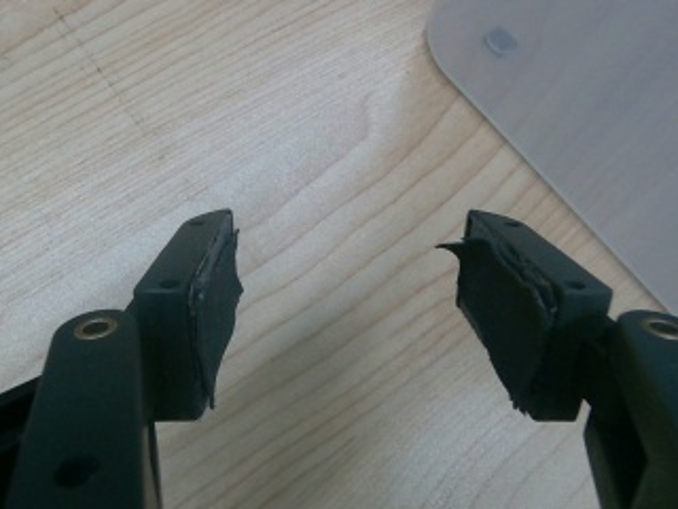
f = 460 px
Of the spot at pixel column 191, row 448 and the spot at pixel column 176, row 244, the one nearer the lens is the spot at pixel column 176, row 244.
Of the spot at pixel column 581, row 488 and the spot at pixel column 87, row 22, the one nearer the lens is the spot at pixel column 581, row 488.
Of the spot at pixel column 223, row 75 and the spot at pixel column 187, row 459, the one nearer the lens is the spot at pixel column 187, row 459.
